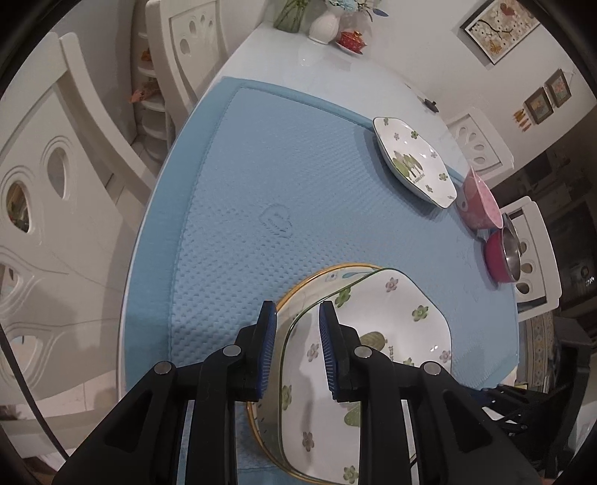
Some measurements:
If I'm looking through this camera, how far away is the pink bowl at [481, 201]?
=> 11.9 in
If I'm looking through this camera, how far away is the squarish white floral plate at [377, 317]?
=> 6.9 in
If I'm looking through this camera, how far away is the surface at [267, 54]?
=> 14.3 in
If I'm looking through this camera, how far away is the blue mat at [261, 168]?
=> 8.7 in
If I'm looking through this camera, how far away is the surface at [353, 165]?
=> 10.9 in
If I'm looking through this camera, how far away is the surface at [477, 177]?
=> 14.4 in
